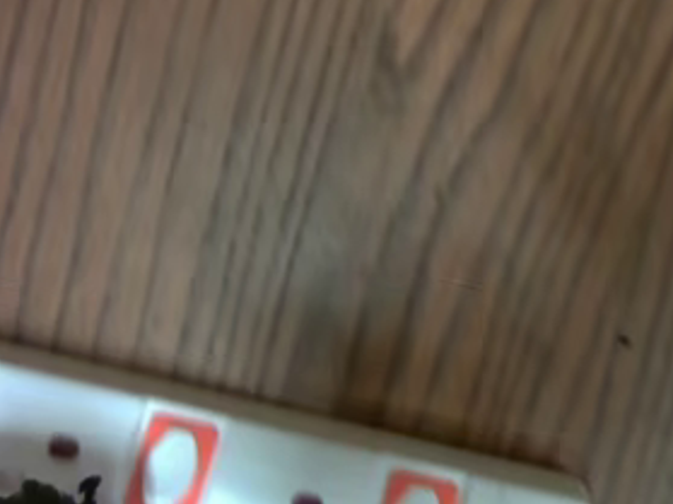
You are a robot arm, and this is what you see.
1. What is the Euclidean distance between point (560, 218) and point (104, 109)? (Unit: centimetres) Tell me briefly.
Roughly 11.5 cm.
2. If I'm looking through this camera, how far away is point (336, 8)? (Unit: centimetres) Tell me briefly.
It's 19.3 cm away.
3. Quick one: depth of point (244, 333)? (Unit: centimetres) Tell me briefly.
20.0 cm, roughly.
4. What's the distance to point (247, 362) from the camera position? (Unit: centimetres) Tell me briefly.
Maybe 20.0 cm.
5. Length of the straight line joining point (244, 333) and point (184, 27)? (Unit: centimetres) Tell me briefly.
About 7.6 cm.
6. Checking: how far is point (165, 143) from point (247, 362)? (Unit: centimetres) Tell me briefly.
Looks like 5.8 cm.
7. Can you tell if point (165, 143) is more than 30 cm away from the camera?
no
